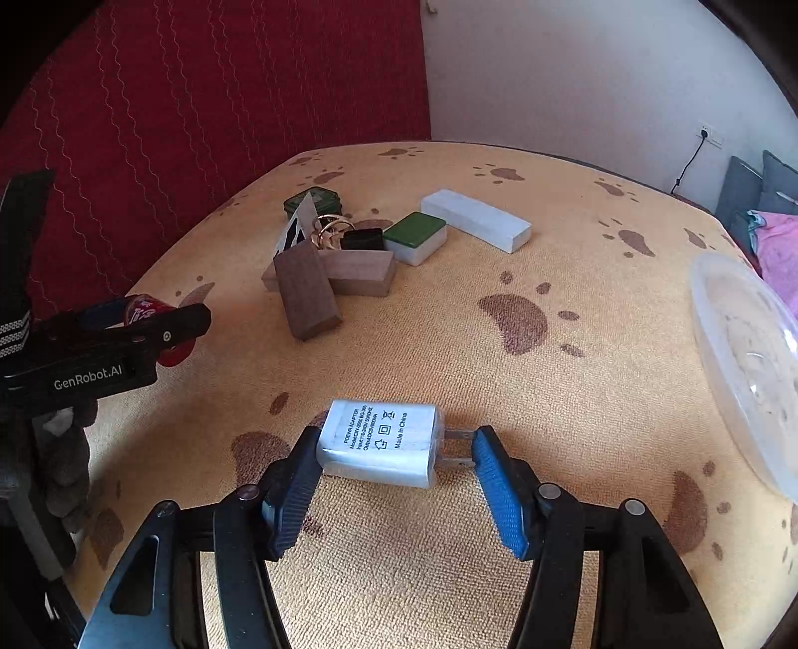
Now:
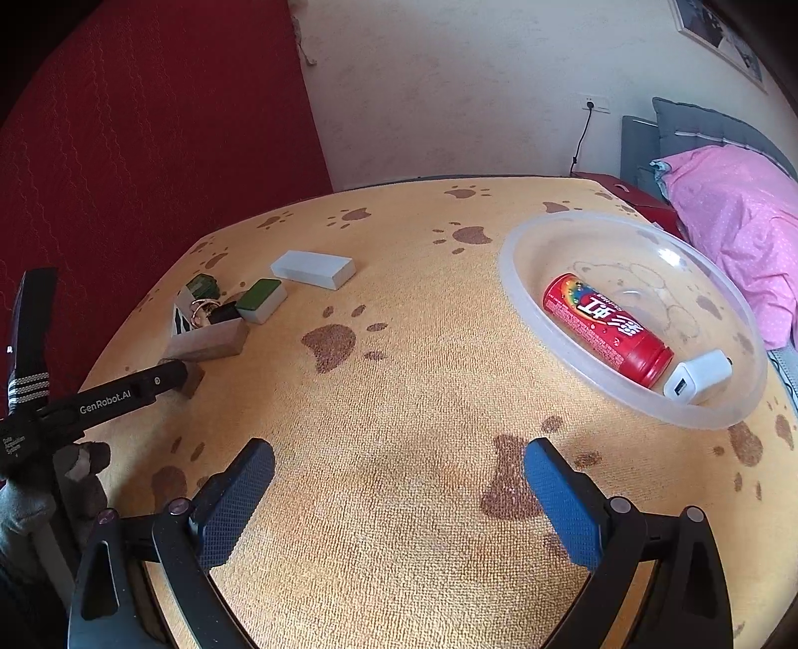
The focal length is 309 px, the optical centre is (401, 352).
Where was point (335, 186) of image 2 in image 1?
[435, 138]
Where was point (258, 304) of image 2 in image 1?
[419, 242]
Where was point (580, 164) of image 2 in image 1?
[681, 188]
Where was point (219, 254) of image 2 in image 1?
[332, 172]
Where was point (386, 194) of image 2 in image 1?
[533, 162]
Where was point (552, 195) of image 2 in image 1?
[690, 224]
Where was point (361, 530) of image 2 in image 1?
hidden
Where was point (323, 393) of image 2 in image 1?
[517, 382]
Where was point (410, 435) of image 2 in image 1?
[612, 455]
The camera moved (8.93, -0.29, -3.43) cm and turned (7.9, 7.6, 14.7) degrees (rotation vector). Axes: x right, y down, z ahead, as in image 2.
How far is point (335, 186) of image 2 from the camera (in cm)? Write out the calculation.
Match in image 1: (435, 138)
Lens distortion: too large to triangulate
Depth ≈ 144.5 cm
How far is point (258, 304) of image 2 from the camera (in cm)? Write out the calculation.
Match in image 1: (419, 242)
Lens distortion: too large to triangulate
Depth ≈ 23.4 cm
